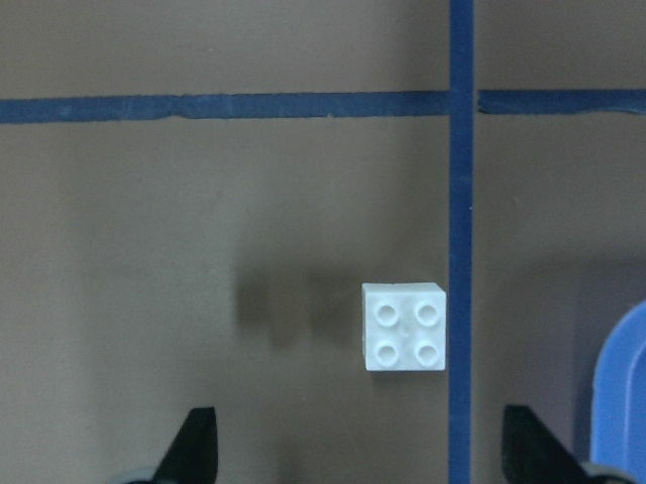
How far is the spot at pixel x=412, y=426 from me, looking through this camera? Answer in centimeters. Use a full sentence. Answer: From the viewpoint of this photo, the spot at pixel x=412, y=426 is 20.3 cm away.
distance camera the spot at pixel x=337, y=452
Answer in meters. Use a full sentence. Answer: The distance from the camera to the spot at pixel x=337, y=452 is 0.204 m.
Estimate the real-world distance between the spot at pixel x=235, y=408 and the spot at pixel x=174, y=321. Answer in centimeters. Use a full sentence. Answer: The straight-line distance between the spot at pixel x=235, y=408 and the spot at pixel x=174, y=321 is 4.7 cm.
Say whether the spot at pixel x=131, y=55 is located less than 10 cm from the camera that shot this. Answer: no
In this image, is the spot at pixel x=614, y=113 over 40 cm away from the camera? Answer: no
